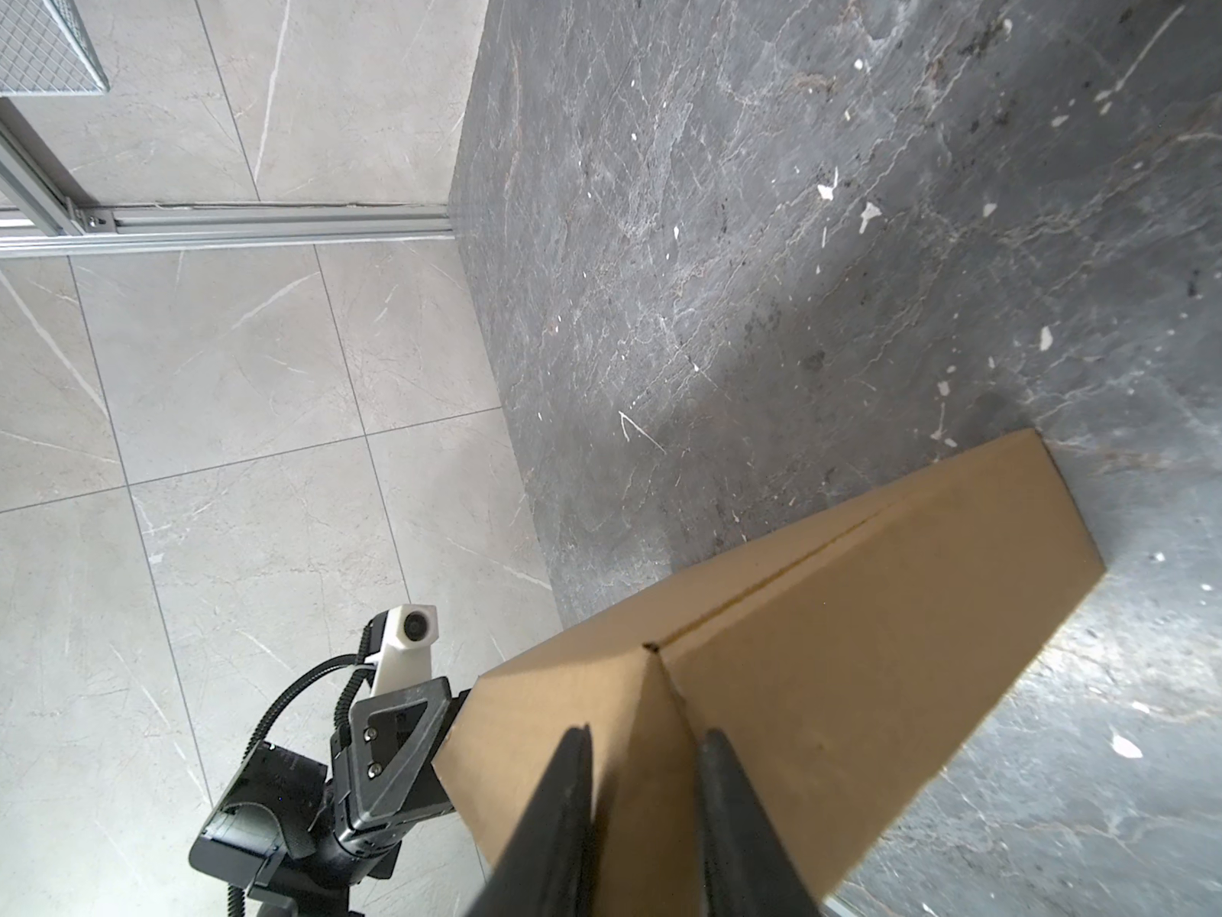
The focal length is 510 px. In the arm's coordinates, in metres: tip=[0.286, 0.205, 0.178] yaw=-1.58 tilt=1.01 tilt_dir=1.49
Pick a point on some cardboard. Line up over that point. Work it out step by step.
Cardboard: at (851, 638)
Where the gripper would land: (1056, 507)
Gap right in the picture ≈ 0.007 m (as if seen from straight overhead; perspective puts the point's pixel left of the landing spot)
Gap up in the picture ≈ 0.007 m (as if seen from straight overhead; perspective puts the point's pixel below the landing spot)
Picture right, in the arm's axes = (cos(yaw), sin(yaw)) = (cos(-1.58), sin(-1.58)) = (-0.009, -1.000)
Picture up, in the arm's axes = (-sin(yaw), cos(yaw)) = (1.000, -0.009)
Move = gap right · picture right + gap up · picture up = 0.007 · (-0.009, -1.000) + 0.007 · (1.000, -0.009) = (0.007, -0.007) m
Goal = tip + move = (0.286, 0.205) + (0.007, -0.007) = (0.293, 0.198) m
Length of the move = √(0.007² + (-0.007)²) = 0.010 m
Already lined up (within 0.02 m)? 0.010 < 0.02, so yes
